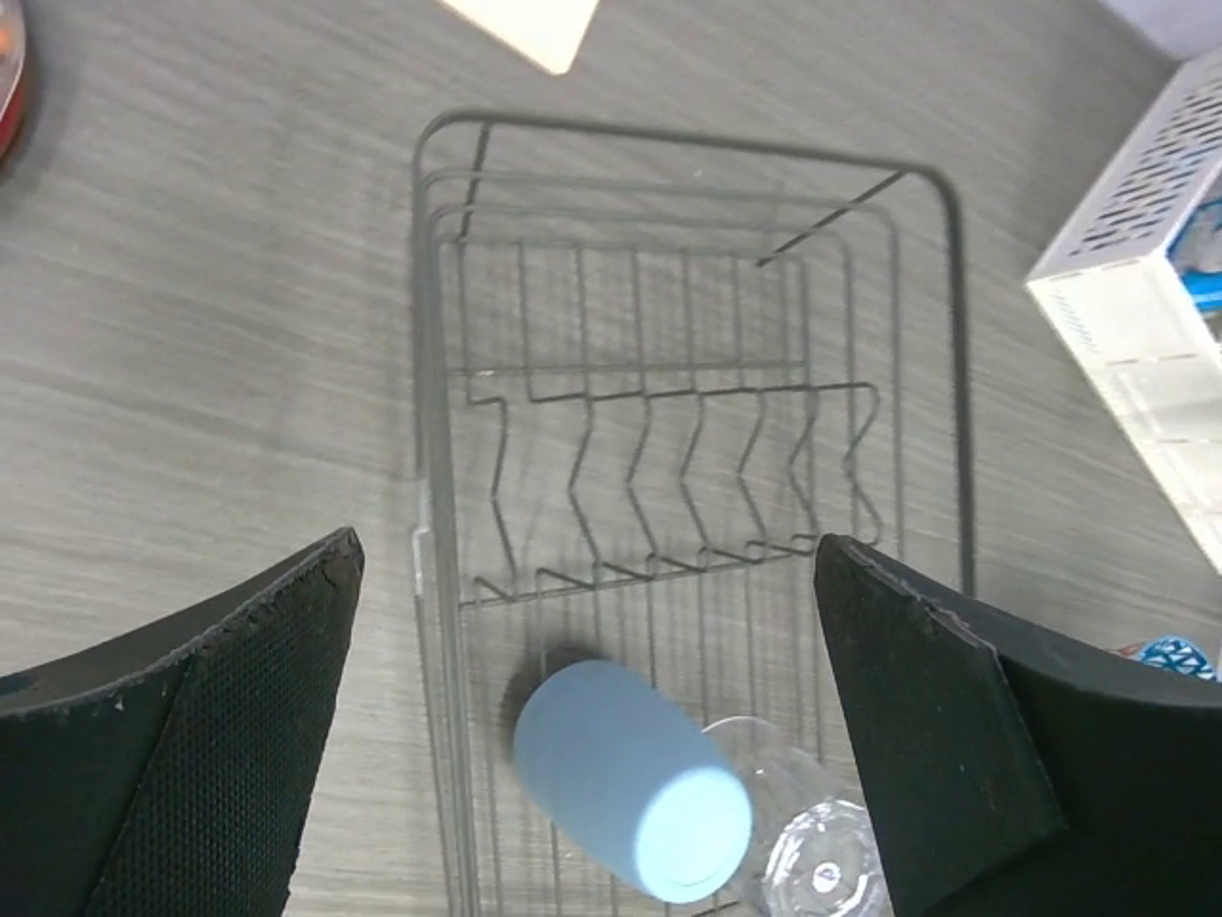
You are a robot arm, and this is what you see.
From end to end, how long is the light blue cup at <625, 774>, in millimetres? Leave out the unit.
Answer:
118
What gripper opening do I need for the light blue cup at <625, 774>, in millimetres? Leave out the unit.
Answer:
66
